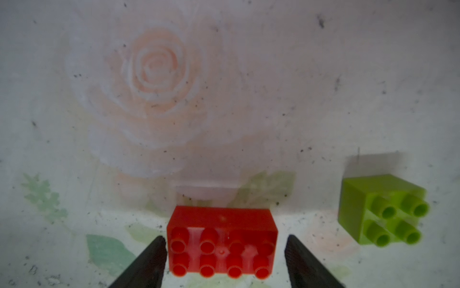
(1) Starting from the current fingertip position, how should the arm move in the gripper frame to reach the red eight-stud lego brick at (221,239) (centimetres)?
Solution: left: 0.3, up: 0.5, back: 0.2
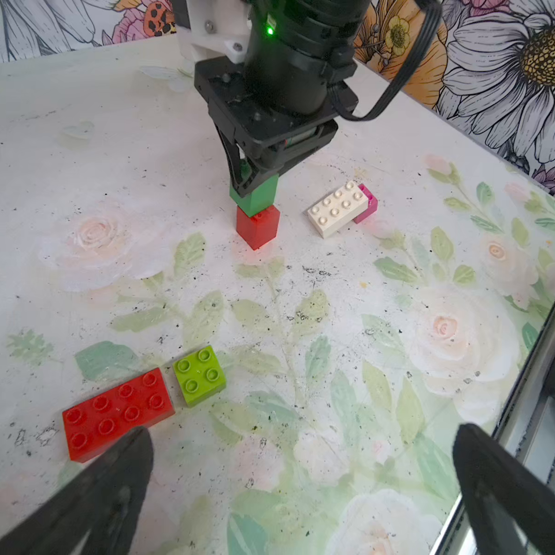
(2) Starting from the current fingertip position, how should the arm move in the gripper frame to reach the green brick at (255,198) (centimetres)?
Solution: left: 4.7, up: 1.3, forward: 21.9
